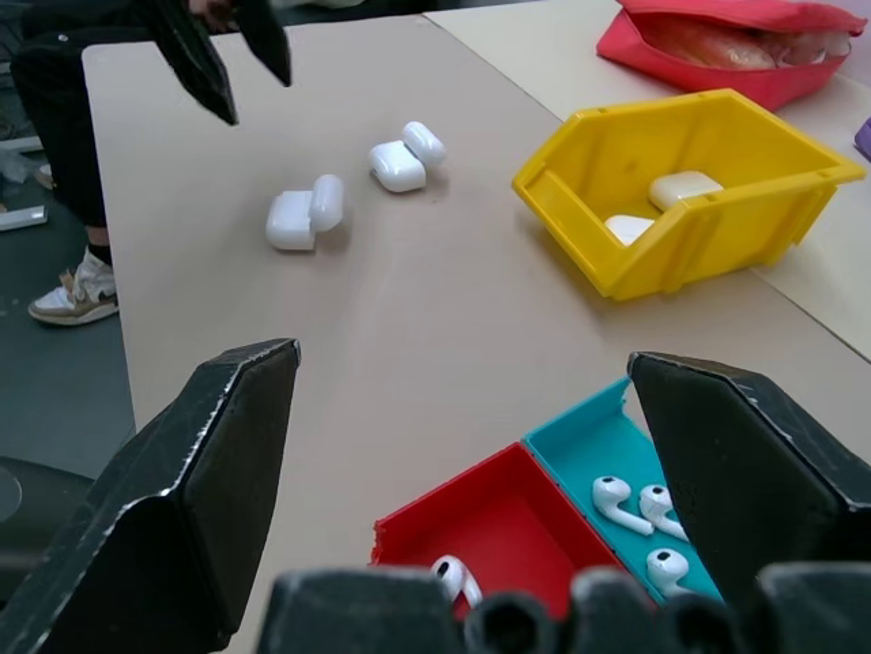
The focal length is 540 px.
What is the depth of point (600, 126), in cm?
36.8
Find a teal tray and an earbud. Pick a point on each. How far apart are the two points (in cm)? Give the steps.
Teal tray: at (591, 443), depth ≈ 26.7 cm
Earbud: at (613, 491), depth ≈ 24.1 cm
Gap across the image ≈ 1.6 cm
Depth gap = 26.7 − 24.1 = 2.6 cm
Total distance = √(gap across the image² + depth gap²) = √(1.6² + 2.6²) = 3.1 cm
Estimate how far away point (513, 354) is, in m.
0.31
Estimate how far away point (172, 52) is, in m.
0.30
